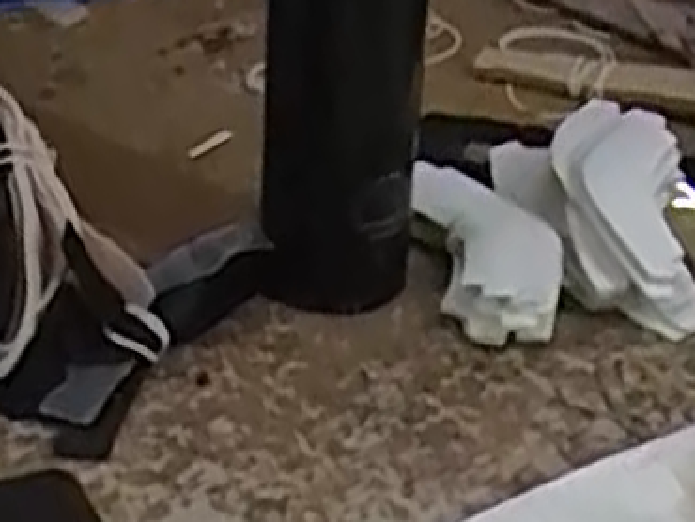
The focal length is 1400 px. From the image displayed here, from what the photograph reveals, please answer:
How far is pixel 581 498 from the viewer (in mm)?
473

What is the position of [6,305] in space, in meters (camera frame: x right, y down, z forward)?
(-0.125, 0.016, 0.517)

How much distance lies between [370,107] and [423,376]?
0.12m

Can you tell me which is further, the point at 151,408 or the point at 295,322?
the point at 295,322

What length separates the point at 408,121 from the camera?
59.9 centimetres

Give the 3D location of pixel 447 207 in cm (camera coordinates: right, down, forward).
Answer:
(4.7, -2.5, 64.9)

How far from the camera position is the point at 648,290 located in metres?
0.58

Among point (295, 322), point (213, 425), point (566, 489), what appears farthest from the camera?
point (295, 322)

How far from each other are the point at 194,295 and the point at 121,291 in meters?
0.03

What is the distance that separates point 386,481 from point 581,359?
11.9 cm

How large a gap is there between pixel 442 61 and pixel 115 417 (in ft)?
1.31

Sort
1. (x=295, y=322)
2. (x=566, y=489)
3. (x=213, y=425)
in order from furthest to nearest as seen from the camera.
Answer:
1. (x=295, y=322)
2. (x=213, y=425)
3. (x=566, y=489)

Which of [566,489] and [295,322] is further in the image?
[295,322]

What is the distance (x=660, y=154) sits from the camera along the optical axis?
0.65 metres

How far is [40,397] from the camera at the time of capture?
1.709 feet

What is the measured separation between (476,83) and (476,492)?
1.275ft

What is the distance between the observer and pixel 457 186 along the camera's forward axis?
2.183ft

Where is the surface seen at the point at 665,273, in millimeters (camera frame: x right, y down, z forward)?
(132, 5, 579)

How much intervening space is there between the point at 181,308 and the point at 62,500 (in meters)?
0.12

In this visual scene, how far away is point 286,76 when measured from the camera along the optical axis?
0.60m

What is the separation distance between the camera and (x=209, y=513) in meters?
0.48

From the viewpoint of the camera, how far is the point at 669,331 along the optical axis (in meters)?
0.59

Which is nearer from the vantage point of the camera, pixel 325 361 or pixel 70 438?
pixel 70 438
